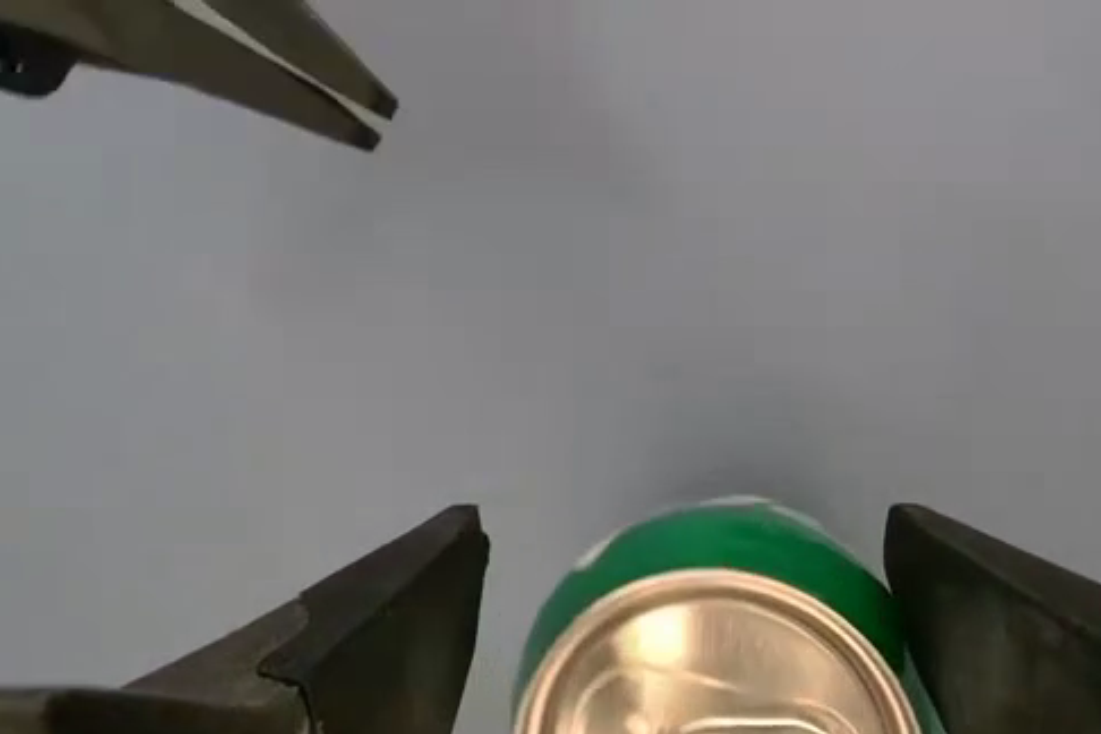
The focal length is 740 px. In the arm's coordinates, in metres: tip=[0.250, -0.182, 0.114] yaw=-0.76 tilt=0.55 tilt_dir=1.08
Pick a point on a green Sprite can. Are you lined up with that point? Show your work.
Green Sprite can: at (712, 698)
Where the gripper would land: (684, 543)
Error right in the picture ≈ 0.004 m
Error up in the picture ≈ -0.020 m
Picture right, in the arm's axes = (cos(yaw), sin(yaw)) = (cos(-0.76), sin(-0.76)) = (0.725, -0.689)
Picture up, in the arm's axes = (-sin(yaw), cos(yaw)) = (0.689, 0.725)
Move = error right × picture right + error up × picture up = 0.004 × (0.725, -0.689) + (-0.020) × (0.689, 0.725) = (-0.011, -0.017) m
Goal = tip + move = (0.250, -0.182) + (-0.011, -0.017) = (0.239, -0.199) m
Length of the move = √((-0.011)² + (-0.017)²) = 0.02025 m
Lined up (within 0.02 m)? 0.02025 ≥ 0.02, so no
